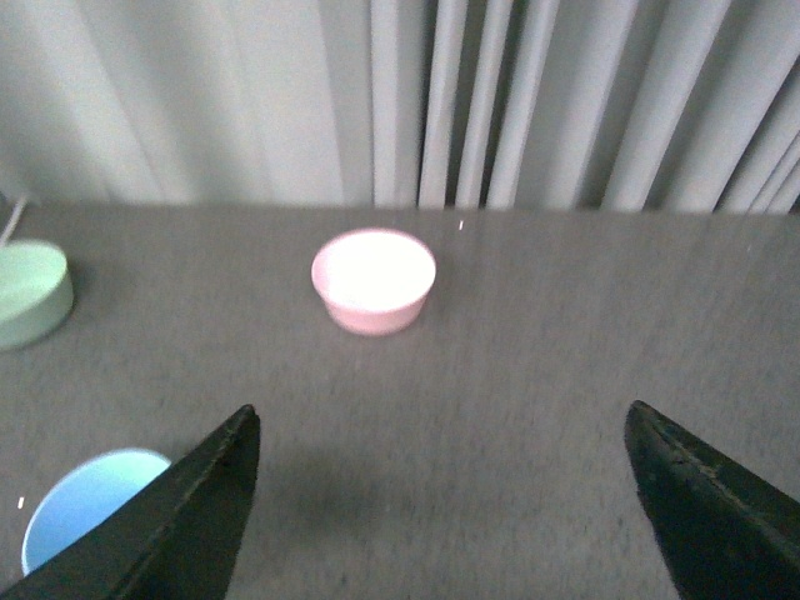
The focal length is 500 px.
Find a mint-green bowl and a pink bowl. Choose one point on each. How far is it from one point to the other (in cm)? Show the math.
Mint-green bowl: at (34, 275), depth ≈ 50.6 cm
Pink bowl: at (373, 275), depth ≈ 52.9 cm
Difference across the image ≈ 34.7 cm
Depth difference = 52.9 - 50.6 = 2.3 cm
Straight-line distance = sqrt(difference across the image^2 + depth difference^2) = sqrt(34.7^2 + 2.3^2) = 34.8 cm
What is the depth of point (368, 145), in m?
0.58
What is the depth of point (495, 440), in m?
0.40
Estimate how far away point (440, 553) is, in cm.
33.3
